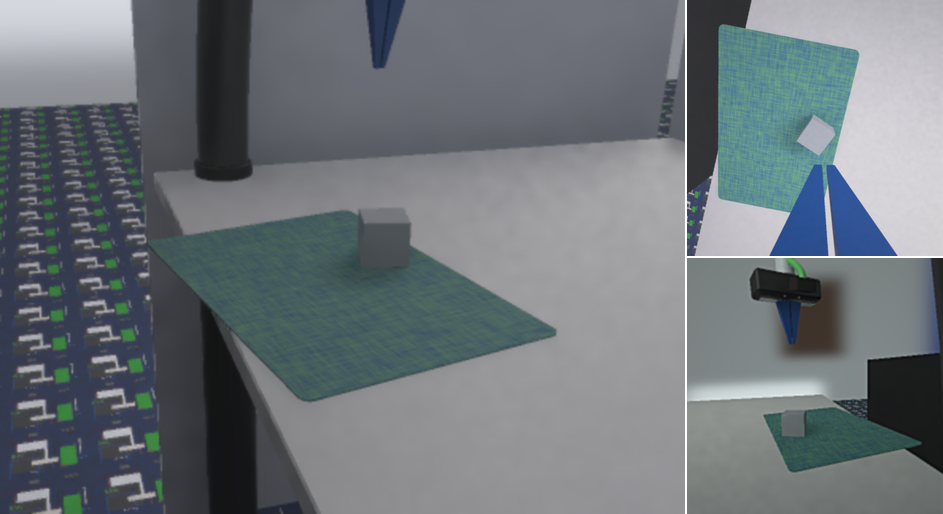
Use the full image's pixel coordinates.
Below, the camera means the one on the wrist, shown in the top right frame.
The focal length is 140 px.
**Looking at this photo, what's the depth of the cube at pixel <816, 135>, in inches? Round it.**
11

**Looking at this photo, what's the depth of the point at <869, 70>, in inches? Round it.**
11

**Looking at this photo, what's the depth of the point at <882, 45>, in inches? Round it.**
11

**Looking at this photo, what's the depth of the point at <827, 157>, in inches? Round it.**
13

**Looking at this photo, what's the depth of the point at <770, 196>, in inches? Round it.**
15

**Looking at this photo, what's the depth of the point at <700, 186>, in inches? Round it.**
50

